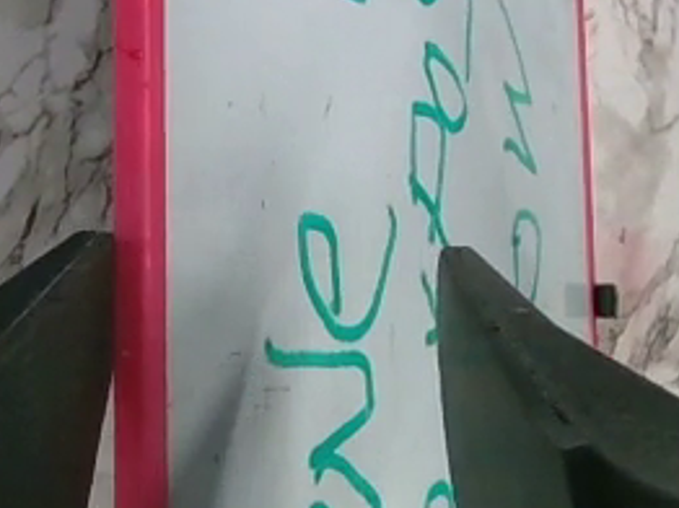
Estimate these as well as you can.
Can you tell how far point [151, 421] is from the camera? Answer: It's about 5.6 inches away.
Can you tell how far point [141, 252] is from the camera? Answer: It's about 5.6 inches away.
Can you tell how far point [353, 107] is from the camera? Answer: It's about 8.0 inches away.
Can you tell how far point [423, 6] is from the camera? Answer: It's about 9.4 inches away.
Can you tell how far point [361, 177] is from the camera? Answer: It's about 8.1 inches away.
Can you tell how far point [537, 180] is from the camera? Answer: It's about 12.9 inches away.
